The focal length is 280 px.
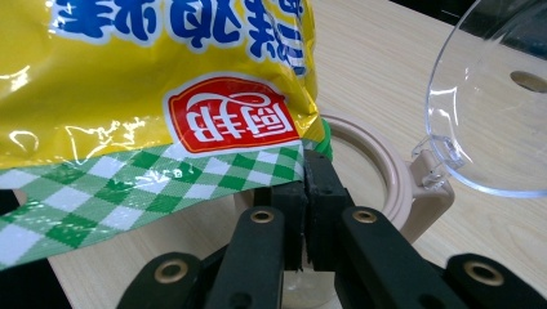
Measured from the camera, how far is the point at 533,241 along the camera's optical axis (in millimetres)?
215

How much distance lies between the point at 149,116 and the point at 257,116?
0.034m

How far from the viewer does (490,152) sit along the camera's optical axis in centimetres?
10.9

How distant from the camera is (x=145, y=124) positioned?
83 mm

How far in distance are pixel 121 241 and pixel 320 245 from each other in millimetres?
166

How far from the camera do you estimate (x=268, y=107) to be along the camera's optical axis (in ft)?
0.316

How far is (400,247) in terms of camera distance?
6.1cm

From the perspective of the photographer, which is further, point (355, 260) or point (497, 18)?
point (497, 18)

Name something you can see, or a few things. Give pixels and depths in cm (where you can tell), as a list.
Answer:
- bag (147, 97)
- beige container (401, 187): 12.3 cm

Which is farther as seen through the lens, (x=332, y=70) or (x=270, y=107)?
(x=332, y=70)

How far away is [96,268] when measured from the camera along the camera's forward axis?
178mm

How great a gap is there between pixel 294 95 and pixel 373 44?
359 mm

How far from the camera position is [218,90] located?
3.55 inches

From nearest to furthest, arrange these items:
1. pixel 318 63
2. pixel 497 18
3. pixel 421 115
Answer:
pixel 497 18
pixel 421 115
pixel 318 63

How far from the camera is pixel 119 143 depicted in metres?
0.080

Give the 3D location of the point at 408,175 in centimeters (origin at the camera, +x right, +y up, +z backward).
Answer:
(6.2, -0.9, -12.8)

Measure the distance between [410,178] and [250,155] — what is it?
81 millimetres

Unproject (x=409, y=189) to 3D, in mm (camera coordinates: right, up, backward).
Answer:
(60, -15, -123)
